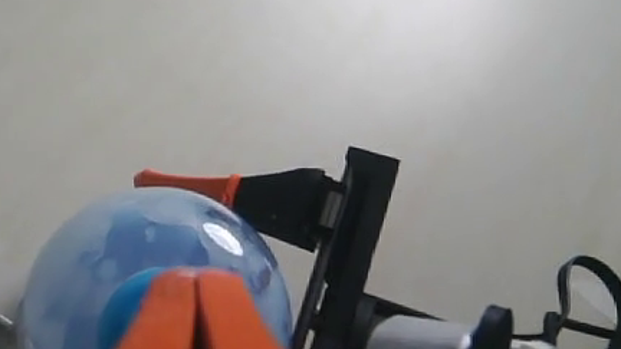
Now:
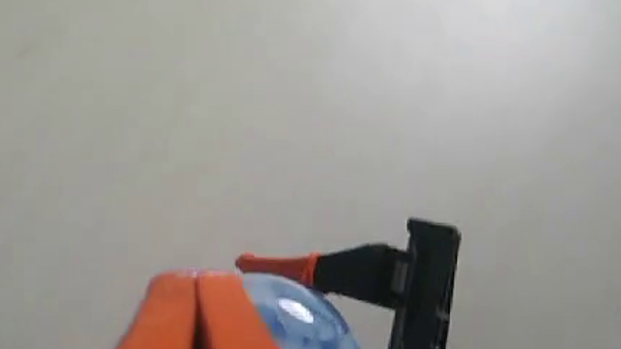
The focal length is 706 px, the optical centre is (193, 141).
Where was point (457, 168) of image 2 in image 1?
[386, 100]
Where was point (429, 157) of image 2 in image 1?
[361, 81]
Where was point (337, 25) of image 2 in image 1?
out of view
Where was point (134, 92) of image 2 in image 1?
out of view
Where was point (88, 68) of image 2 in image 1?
out of view
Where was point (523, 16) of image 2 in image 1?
out of view
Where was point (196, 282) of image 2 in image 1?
on the gripper
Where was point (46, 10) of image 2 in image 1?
out of view
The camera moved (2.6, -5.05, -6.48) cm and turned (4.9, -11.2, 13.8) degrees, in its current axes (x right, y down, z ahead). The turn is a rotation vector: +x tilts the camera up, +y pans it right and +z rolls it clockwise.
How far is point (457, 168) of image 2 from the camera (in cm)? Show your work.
In image 1: (386, 100)
Lens distortion: small
With the camera's turn undone = (386, 100) rotated by (-4.9, 11.2, -13.8) degrees = (533, 94)
Disparity in x = 533 - 457 = 76 px
Pixels from centre = 533 - 193 = 340 px
Depth = (focal length · move right - pixels from centre · move ahead) / disparity = (706 · 2.6 - 340 · (-6.48)) / 76 = (1835.6 - (-2203.2)) / 76 = 4038.8 / 76 = 53.1 cm
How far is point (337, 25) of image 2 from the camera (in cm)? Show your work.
In image 1: out of view, so can't triangulate
Depth ≈ 59.2 cm
